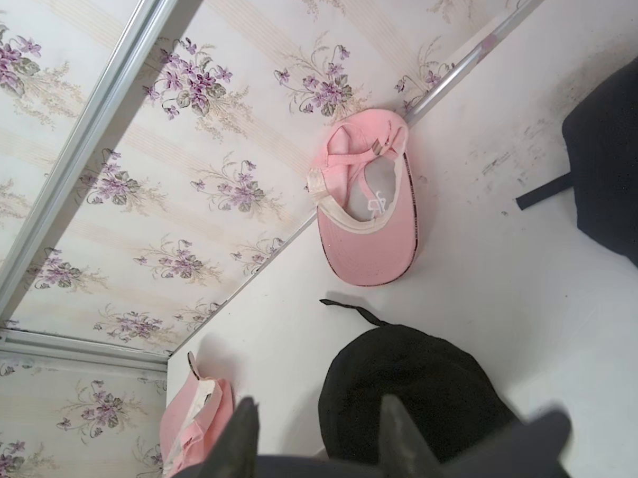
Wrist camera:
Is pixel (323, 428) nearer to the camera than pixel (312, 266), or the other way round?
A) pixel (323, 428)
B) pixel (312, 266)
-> A
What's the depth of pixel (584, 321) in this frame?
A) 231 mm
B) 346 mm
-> B
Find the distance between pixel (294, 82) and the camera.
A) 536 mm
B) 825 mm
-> A
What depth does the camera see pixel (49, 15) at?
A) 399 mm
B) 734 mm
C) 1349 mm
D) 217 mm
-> A
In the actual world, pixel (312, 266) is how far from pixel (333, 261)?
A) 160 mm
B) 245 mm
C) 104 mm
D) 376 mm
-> C
